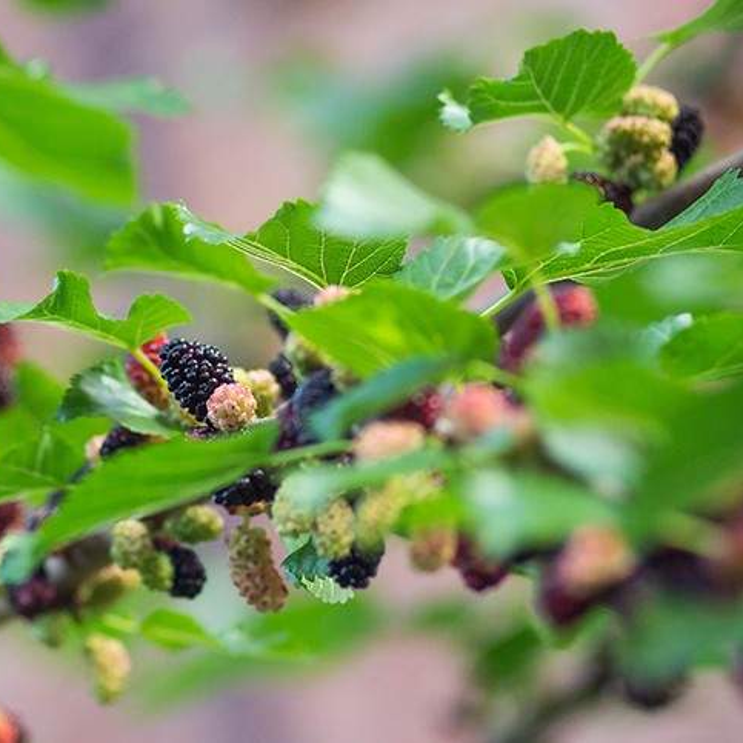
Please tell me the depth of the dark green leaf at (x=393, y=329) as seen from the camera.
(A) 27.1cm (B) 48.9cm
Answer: (B)
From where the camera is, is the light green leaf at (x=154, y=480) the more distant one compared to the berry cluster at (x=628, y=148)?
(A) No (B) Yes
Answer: (A)
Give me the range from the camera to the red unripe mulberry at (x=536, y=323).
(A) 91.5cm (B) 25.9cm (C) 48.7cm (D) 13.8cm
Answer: (C)
